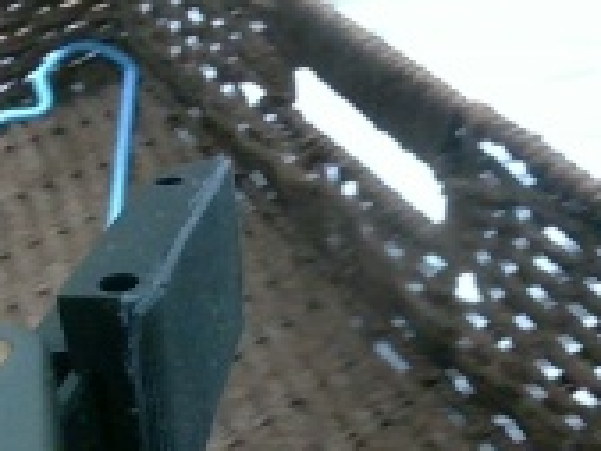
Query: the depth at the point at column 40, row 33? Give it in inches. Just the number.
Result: 14.7
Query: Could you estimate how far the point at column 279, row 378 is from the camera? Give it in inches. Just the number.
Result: 10.7
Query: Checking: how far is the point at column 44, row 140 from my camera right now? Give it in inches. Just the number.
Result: 14.3
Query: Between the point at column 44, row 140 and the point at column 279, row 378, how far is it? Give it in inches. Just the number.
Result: 6.5
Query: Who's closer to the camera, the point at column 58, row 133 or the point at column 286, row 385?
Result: point at column 286, row 385
